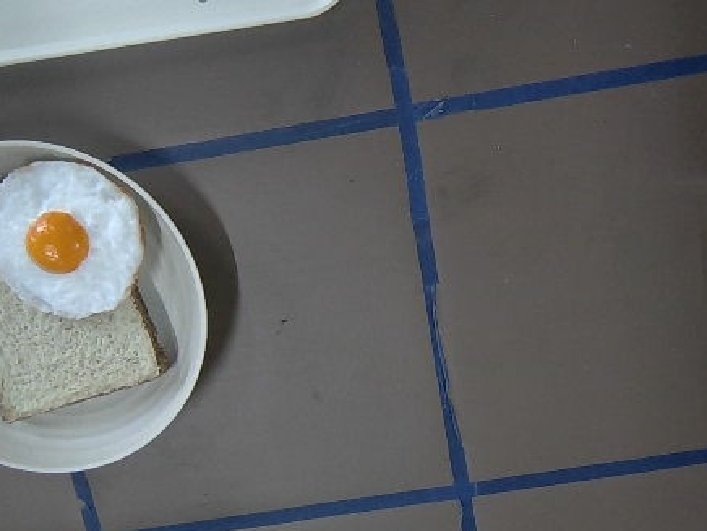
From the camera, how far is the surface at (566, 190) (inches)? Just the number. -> 17.0
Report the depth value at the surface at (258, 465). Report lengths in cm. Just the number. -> 48.6
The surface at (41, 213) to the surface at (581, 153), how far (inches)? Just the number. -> 12.1
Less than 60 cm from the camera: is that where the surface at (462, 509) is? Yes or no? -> yes
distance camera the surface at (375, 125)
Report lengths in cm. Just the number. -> 43.7
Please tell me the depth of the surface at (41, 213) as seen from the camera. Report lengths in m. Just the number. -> 0.440
